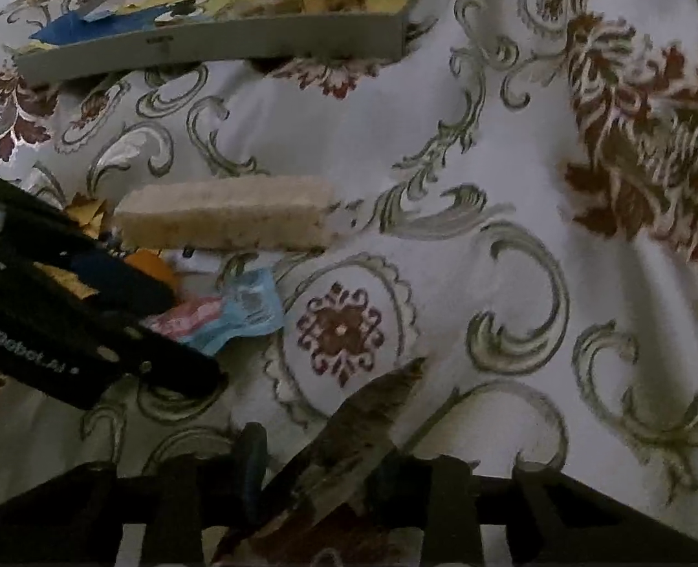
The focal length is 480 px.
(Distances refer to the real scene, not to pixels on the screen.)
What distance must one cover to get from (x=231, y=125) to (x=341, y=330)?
17.7 centimetres

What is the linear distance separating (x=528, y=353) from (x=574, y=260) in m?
0.052

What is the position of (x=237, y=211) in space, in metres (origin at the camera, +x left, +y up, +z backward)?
(0.058, 0.038, -0.247)

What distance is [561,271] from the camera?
0.190 metres

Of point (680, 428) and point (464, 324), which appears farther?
point (464, 324)

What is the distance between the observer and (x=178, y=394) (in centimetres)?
18.6

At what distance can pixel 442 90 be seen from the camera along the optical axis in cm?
29.9

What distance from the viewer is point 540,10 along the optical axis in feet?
1.043

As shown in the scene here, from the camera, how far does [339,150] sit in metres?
0.297

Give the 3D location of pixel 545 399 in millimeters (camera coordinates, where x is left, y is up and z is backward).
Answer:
(-70, -39, -156)

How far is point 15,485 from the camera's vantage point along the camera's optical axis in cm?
16.0

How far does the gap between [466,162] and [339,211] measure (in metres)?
0.084

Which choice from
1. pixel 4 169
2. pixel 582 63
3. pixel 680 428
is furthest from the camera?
pixel 4 169

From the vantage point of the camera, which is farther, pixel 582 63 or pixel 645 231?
pixel 582 63

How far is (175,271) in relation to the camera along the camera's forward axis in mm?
254

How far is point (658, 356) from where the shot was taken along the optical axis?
0.476 feet

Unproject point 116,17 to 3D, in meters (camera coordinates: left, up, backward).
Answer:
(0.257, 0.312, -0.446)

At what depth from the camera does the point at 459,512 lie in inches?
2.84

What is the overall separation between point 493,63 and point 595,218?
0.168m

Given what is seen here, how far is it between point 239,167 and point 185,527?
0.269 metres

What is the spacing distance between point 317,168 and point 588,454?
22.7cm

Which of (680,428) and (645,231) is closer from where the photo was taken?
(680,428)

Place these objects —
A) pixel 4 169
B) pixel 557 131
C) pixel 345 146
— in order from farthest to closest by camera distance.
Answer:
pixel 4 169 → pixel 345 146 → pixel 557 131
